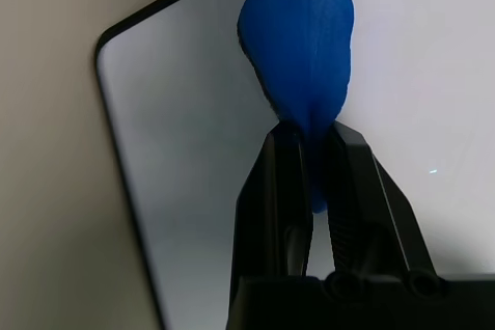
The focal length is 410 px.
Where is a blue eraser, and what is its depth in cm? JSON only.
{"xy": [295, 35], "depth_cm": 13.5}
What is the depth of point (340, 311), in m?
0.064
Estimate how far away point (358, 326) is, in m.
0.062
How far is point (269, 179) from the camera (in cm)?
9.6
